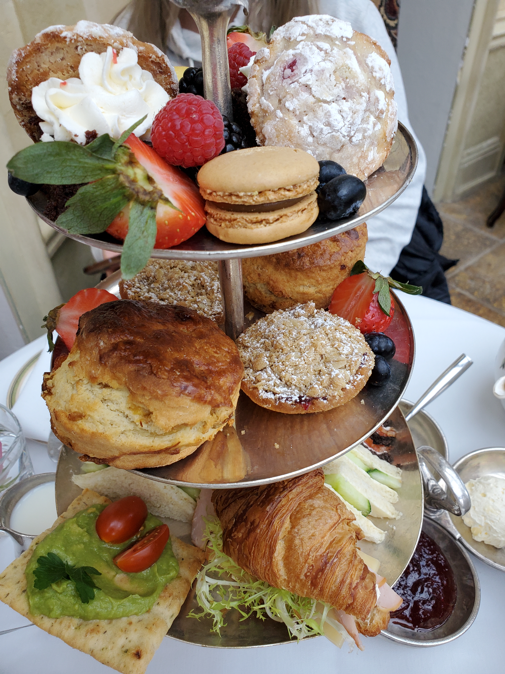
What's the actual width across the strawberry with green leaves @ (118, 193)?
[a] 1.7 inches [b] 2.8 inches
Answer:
a
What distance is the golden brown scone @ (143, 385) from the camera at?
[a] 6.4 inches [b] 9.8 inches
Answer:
b
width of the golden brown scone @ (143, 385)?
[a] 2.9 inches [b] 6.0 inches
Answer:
a
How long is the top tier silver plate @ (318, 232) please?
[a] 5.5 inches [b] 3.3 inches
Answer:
a
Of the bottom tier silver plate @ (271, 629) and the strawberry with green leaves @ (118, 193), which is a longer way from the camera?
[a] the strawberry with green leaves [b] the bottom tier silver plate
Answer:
b
